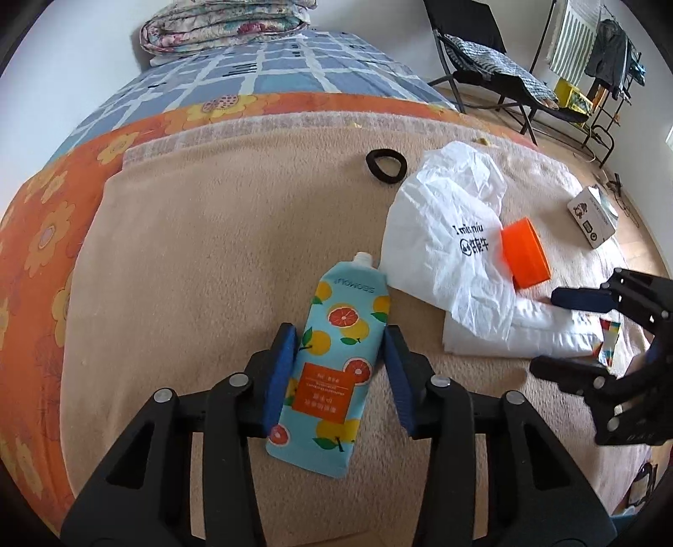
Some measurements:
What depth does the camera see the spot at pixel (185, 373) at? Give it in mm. Close to 104 millimetres.
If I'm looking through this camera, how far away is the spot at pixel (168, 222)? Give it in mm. Depth: 148 millimetres.
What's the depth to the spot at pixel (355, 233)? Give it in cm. I'd estimate 15.6 centimetres.
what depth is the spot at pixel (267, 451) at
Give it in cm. 8.8 centimetres, roughly.
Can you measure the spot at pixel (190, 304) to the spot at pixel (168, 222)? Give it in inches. About 2.7 inches, straight-line.
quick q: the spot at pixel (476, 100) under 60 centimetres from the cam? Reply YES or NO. NO.
